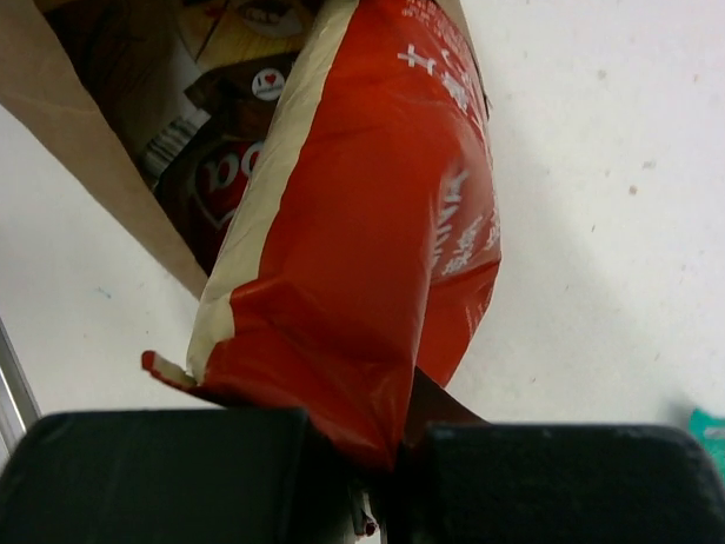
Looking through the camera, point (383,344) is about 7.1 centimetres away.
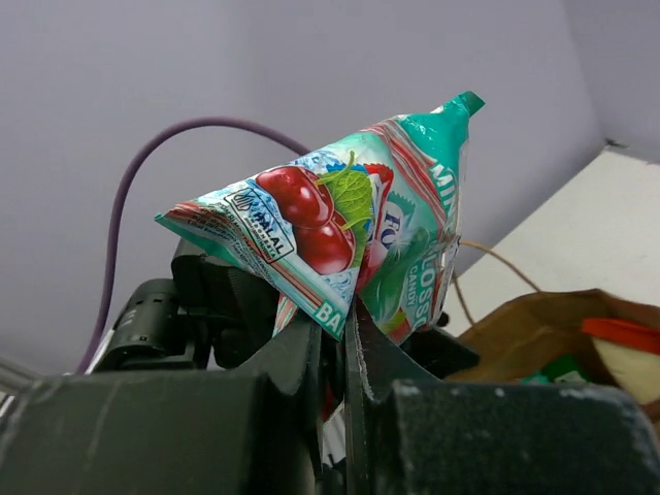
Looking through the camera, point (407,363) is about 8.4 centimetres away.
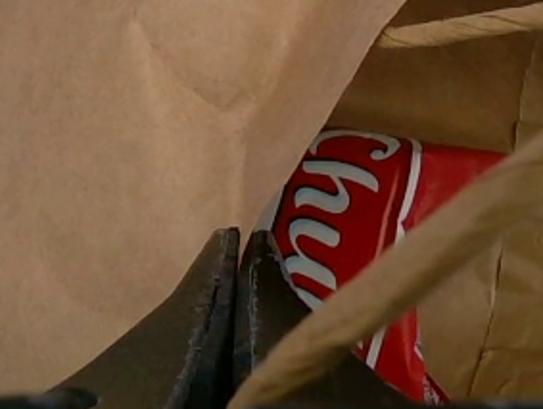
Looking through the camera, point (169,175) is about 18.2 centimetres away.
